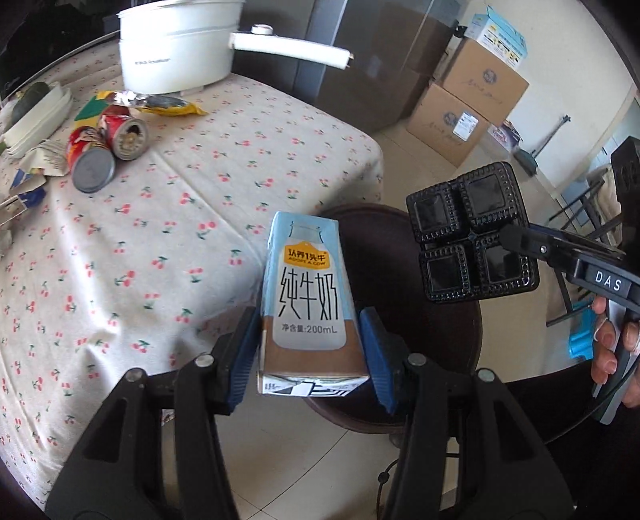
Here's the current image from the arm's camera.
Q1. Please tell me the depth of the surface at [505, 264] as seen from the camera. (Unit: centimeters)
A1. 13.8 cm

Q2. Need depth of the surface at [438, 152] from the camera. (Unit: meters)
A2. 1.000 m

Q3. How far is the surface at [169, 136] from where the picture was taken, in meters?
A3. 0.243 m

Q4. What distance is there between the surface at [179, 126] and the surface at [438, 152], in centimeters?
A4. 112.9 cm

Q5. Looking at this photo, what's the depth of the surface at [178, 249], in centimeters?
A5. 17.0 cm

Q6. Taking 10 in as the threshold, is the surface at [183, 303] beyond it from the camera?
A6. Nope

